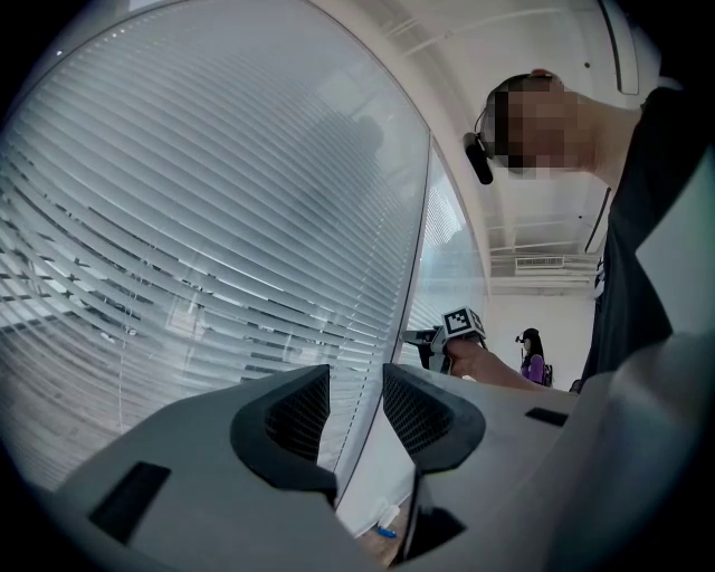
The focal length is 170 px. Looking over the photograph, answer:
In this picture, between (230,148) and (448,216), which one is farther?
(448,216)

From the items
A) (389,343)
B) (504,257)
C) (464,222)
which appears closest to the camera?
(389,343)

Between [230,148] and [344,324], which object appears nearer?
[230,148]

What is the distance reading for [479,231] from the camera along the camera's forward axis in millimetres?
1686

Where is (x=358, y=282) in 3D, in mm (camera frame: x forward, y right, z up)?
(358, 3, 5)

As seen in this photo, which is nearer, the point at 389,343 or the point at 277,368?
the point at 277,368

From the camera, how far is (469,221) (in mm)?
1277

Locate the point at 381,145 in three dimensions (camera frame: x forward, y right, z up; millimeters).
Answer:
(422, 76, 419)

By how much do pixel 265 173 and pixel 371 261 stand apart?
0.274 m

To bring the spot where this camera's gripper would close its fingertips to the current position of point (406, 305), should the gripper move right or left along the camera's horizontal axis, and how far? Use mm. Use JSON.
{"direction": "right", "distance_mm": 136}

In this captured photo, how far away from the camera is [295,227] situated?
0.259 metres

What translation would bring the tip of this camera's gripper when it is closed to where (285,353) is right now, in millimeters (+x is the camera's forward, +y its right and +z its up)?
(137, -121, -57)

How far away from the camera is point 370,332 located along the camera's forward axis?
38.4cm

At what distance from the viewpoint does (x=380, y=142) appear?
418mm

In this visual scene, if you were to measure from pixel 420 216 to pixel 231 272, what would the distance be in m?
0.594

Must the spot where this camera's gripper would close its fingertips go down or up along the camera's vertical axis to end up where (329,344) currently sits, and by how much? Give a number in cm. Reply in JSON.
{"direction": "down", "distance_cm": 6.0}

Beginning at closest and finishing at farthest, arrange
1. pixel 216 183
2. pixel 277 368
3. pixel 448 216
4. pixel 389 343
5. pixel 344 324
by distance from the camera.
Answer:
pixel 216 183, pixel 277 368, pixel 344 324, pixel 389 343, pixel 448 216

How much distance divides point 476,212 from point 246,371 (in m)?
2.281

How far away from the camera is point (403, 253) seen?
48.2 centimetres

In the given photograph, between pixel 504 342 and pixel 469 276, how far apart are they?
258.8cm

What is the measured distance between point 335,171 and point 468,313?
1.355 ft

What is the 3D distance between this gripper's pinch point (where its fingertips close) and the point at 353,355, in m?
0.259

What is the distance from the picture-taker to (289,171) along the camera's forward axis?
24.5cm

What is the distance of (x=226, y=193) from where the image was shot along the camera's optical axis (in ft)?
0.599

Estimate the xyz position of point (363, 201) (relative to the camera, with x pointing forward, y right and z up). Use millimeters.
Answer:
(368, 17, 193)

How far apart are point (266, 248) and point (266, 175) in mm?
118

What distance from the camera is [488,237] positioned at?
100.33 inches
